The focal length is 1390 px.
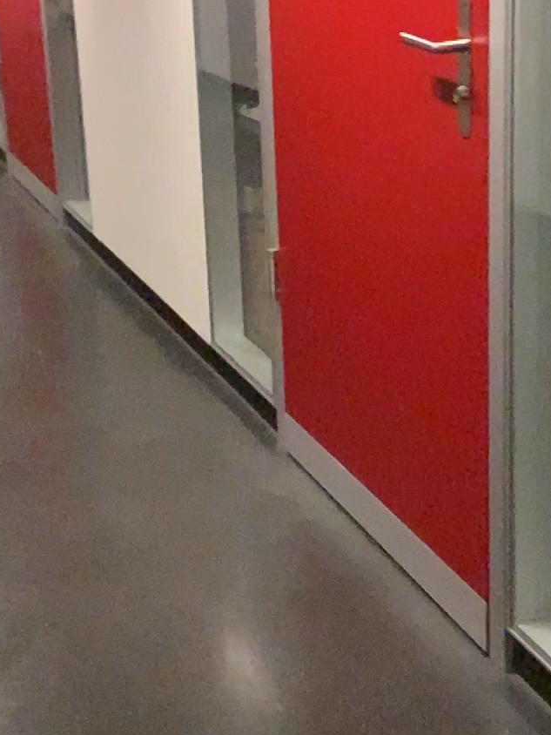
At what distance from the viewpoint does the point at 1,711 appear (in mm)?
2376

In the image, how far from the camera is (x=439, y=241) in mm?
2354

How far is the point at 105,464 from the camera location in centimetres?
326

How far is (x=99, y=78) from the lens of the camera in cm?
434

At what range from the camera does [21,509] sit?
305 cm

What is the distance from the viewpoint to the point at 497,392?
228cm

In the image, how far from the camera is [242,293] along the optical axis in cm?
357

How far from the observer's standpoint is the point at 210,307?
3772mm

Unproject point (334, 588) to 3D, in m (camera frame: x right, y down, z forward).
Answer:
(0.11, 0.42, 2.71)

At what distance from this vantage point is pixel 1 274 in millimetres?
4609

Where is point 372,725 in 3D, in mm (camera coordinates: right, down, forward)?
(158, 568, 2297)
